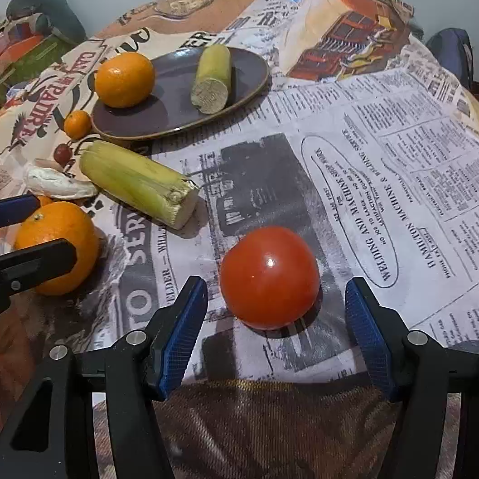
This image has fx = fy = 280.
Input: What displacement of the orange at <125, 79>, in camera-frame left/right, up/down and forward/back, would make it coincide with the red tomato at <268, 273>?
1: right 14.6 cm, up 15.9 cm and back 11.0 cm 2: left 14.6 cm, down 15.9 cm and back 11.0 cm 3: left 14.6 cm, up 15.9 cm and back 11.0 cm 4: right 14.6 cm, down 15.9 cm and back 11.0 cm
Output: 4
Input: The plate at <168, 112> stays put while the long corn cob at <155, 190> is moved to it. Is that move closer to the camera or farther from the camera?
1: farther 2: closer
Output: 1
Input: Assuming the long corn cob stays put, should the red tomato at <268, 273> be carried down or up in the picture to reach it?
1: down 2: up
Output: 2
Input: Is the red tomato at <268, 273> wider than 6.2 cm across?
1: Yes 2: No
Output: 2
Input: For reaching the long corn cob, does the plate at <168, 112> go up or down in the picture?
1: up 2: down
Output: 2
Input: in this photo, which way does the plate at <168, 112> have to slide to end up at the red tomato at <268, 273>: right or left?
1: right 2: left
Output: 1
